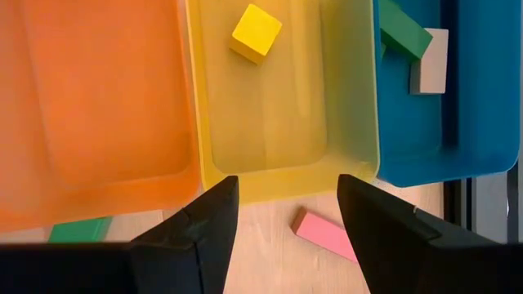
### Determine the left-right offset of the green block at (405, 37) from the fingertips.
right 11.4 cm

### how much further does the gripper need to advance to be level with the small yellow cube
12.5 cm

### How should the TCP move, along its own three axes, to reach the pink block at (313, 228)?
right 3.8 cm; down 10.1 cm; forward 10.7 cm

### Aligning with the small yellow cube. Lateral correction? Vertical correction?
left 1.3 cm; up 7.1 cm

